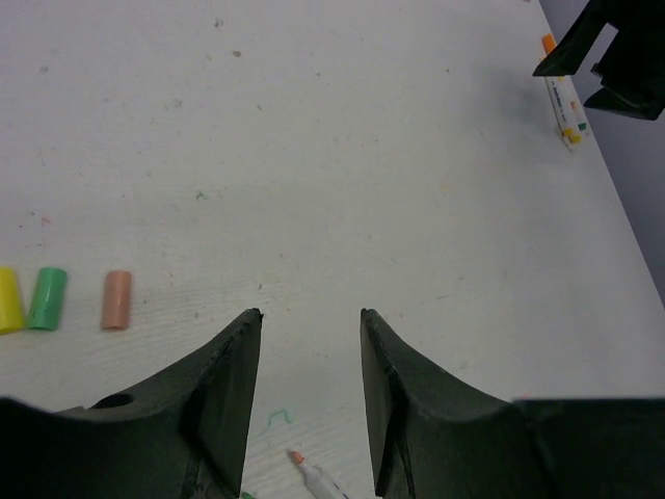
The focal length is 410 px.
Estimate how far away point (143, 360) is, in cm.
21.8
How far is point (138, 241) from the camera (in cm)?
23.4
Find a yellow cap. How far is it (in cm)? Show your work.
Position in the image: (10, 296)
Edges: (11, 268), (11, 331)
Size in pixels = 331 − 268 = 63 px
Real size ≈ 3.1 cm
Depth = focal length × real size ÷ size in pixels = 410 × 3.1 ÷ 63 = 20.2 cm
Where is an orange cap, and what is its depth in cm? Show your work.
Position in the image: (118, 280)
Edges: (114, 328), (120, 271)
Size in pixels = √((120 − 114)² + (328 − 271)²) = 57 px
Real size ≈ 3.1 cm
Depth = focal length × real size ÷ size in pixels = 410 × 3.1 ÷ 57 = 22.3 cm
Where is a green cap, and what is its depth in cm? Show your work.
Position in the image: (52, 280)
Edges: (41, 329), (53, 268)
Size in pixels = √((53 − 41)² + (329 − 268)²) = 62 px
Real size ≈ 3.0 cm
Depth = focal length × real size ÷ size in pixels = 410 × 3.0 ÷ 62 = 19.8 cm
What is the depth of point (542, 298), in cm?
41.1
